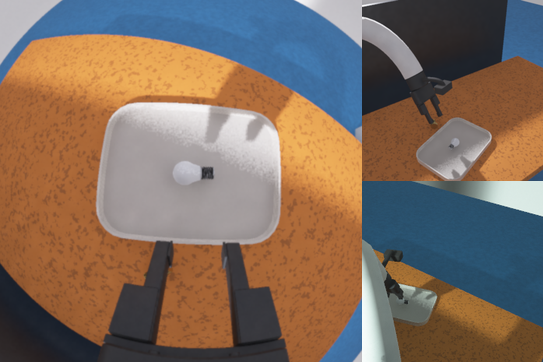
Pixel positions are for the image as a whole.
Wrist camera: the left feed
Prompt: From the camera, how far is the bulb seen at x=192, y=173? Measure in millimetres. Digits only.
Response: 199

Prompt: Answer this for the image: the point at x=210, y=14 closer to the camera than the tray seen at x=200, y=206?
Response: no

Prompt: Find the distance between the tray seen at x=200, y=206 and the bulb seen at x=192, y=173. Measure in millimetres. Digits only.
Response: 48

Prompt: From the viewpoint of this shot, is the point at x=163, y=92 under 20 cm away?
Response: no

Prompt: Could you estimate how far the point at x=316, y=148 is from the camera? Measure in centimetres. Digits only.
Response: 22.9

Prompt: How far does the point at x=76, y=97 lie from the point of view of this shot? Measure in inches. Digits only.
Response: 9.8

